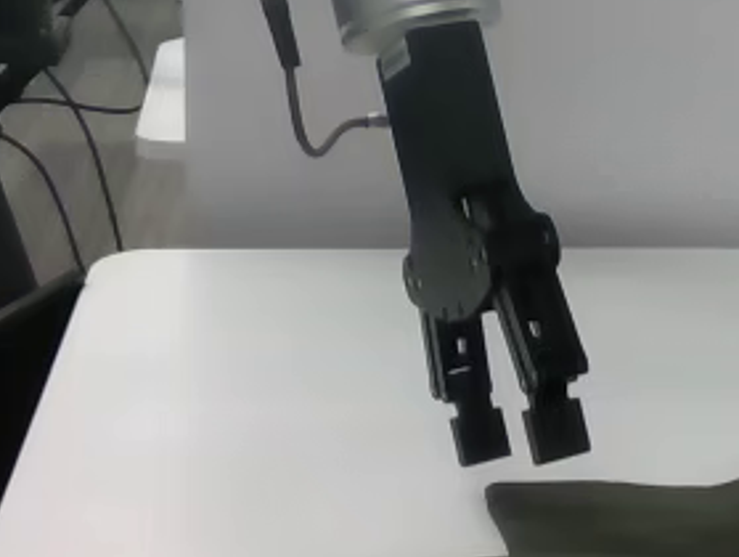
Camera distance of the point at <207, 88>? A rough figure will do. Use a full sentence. The point at <207, 88> has a depth from the camera of 87cm.
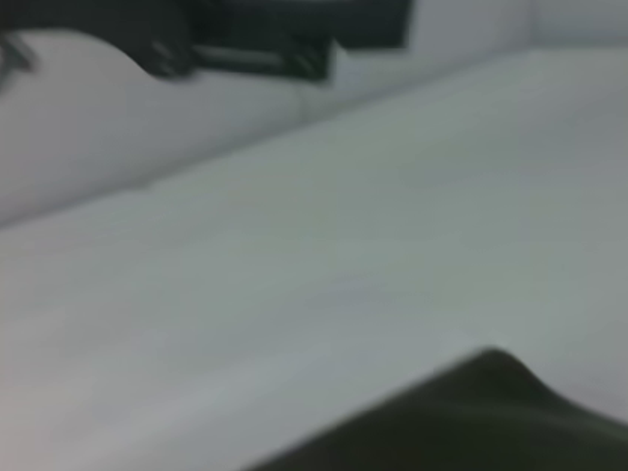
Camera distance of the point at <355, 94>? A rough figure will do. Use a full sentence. The point at <355, 94> has a depth from the camera of 106cm.
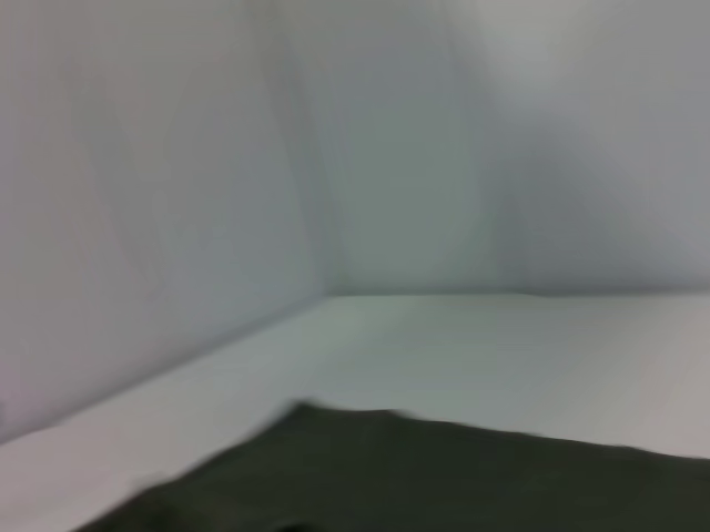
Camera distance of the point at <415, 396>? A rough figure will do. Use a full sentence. The point at <415, 396> has a depth from the camera of 71cm.
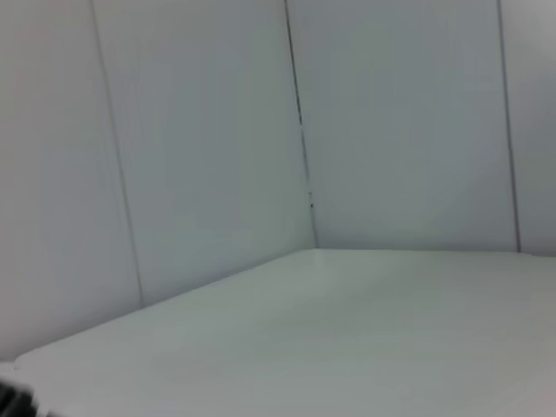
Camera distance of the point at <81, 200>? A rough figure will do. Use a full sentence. The point at <81, 200> has a depth from the camera of 102cm.
